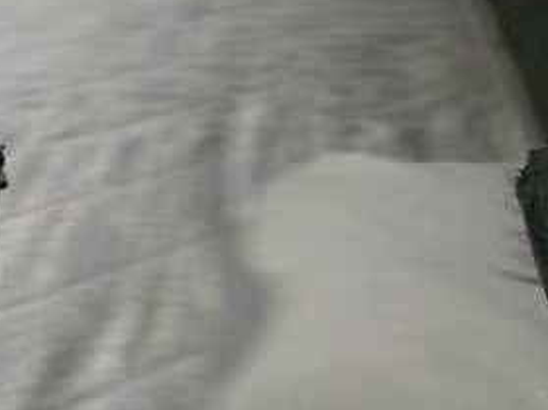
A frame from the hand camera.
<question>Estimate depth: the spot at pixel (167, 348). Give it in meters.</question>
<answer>0.564 m.</answer>
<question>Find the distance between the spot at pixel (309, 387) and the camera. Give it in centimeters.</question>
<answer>It's about 37.5 cm away.</answer>
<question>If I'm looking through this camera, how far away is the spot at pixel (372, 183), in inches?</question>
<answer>21.0 in.</answer>
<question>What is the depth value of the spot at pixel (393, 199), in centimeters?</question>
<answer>Looks like 50.2 cm.</answer>
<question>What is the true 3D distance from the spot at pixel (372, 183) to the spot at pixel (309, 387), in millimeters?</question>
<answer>Just about 192 mm.</answer>
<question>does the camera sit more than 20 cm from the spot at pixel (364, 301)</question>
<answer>yes</answer>
